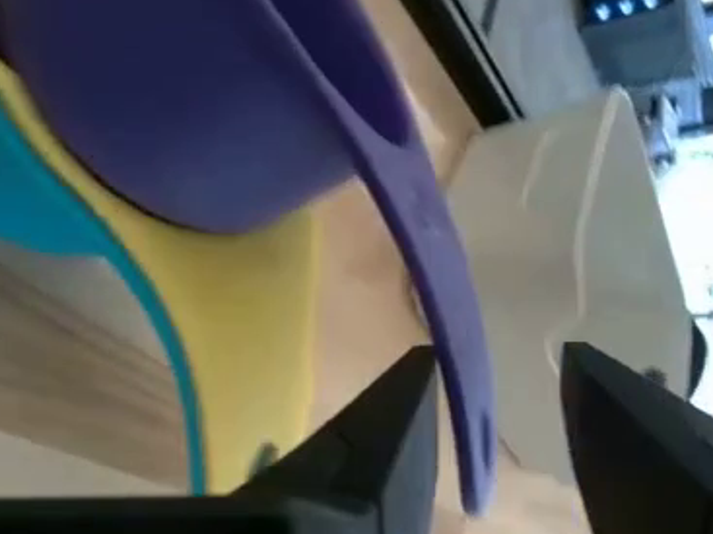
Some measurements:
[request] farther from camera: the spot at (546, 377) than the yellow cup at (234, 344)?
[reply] Yes
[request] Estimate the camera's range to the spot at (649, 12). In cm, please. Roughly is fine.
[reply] Close to 251 centimeters.
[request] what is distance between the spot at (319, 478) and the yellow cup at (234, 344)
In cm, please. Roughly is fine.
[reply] Straight line: 7 centimeters.
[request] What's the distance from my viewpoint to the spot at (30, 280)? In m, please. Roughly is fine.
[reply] About 0.17 meters from the camera.
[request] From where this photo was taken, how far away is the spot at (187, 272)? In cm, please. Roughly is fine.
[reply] 13 centimeters, roughly.
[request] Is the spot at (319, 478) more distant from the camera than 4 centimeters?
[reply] Yes
